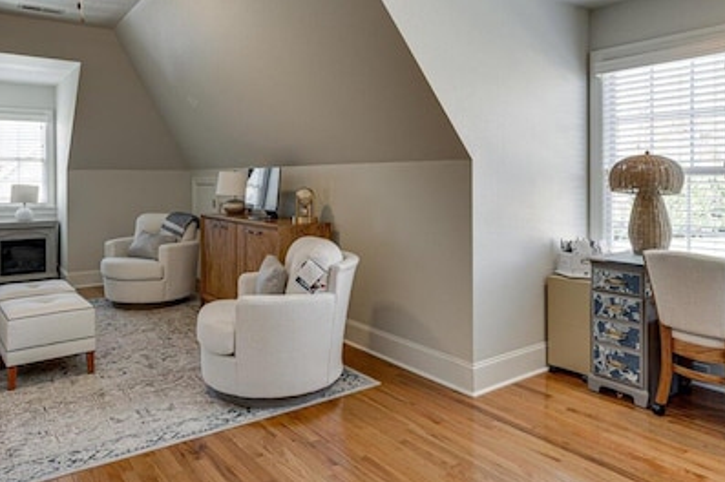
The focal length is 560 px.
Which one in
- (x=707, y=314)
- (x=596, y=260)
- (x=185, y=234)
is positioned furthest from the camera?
(x=185, y=234)

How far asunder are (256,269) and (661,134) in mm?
3313

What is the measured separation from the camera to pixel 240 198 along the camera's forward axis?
18.3 feet

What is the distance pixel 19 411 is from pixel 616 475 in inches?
128

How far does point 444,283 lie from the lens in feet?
12.6

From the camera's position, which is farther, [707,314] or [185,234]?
[185,234]

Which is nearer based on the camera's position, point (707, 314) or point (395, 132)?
point (707, 314)

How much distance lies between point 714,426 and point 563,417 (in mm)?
801

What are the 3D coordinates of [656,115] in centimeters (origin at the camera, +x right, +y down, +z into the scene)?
(205, -88, 387)

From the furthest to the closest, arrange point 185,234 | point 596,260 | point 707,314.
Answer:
point 185,234 → point 596,260 → point 707,314

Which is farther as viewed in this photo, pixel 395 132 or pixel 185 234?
pixel 185 234

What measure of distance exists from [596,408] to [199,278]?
4167 mm

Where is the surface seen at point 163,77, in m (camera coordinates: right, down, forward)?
(-2.15, -1.77, 5.81)

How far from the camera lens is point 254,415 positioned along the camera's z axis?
3331mm

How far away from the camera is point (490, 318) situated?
12.4 ft

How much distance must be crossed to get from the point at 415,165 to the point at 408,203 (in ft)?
0.95

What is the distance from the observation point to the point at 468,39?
3.44m

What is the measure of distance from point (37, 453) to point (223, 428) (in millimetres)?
906

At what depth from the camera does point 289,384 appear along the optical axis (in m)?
3.39

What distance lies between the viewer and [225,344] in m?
3.34

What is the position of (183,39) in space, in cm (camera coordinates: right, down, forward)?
(-163, -184, 488)

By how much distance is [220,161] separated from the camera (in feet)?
21.5

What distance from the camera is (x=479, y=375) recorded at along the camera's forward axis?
145 inches
